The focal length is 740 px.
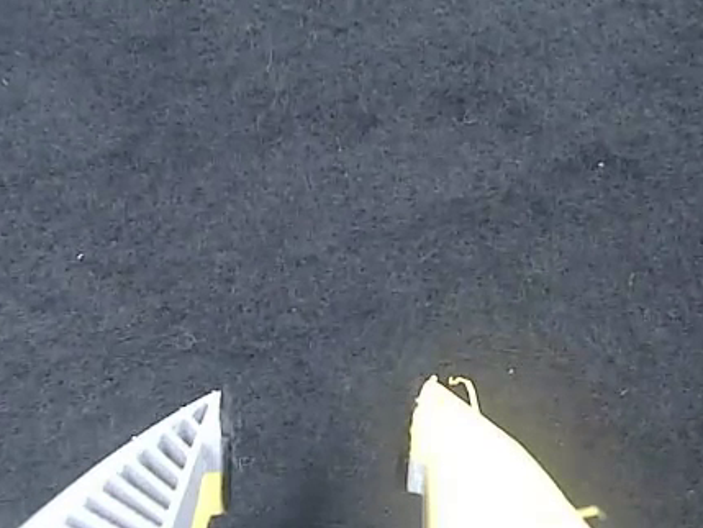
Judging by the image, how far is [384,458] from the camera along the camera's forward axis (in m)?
0.166

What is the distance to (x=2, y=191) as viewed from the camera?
16.7 centimetres

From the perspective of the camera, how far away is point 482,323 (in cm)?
17.5

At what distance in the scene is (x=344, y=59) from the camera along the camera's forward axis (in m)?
0.182

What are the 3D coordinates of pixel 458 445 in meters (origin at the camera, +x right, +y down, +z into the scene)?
(0.016, 0.028, 0.114)

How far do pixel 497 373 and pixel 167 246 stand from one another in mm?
81

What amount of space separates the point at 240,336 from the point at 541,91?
9.4 centimetres

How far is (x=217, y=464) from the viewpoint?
11.4 cm

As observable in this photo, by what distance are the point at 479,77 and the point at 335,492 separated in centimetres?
10.4

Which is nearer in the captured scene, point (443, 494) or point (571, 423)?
point (443, 494)

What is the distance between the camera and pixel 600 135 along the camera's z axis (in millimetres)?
186

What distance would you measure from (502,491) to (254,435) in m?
0.075

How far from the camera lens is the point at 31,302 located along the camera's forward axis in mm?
164

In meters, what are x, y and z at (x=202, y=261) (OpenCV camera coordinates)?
(-0.034, -0.001, 0.169)

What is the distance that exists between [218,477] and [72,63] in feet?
0.361

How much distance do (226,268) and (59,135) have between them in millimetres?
50

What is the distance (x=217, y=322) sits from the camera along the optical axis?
0.167m

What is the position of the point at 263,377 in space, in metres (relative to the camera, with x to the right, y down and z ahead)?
(-0.020, 0.026, 0.166)

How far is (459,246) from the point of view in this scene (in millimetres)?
177

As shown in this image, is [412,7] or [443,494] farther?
[412,7]
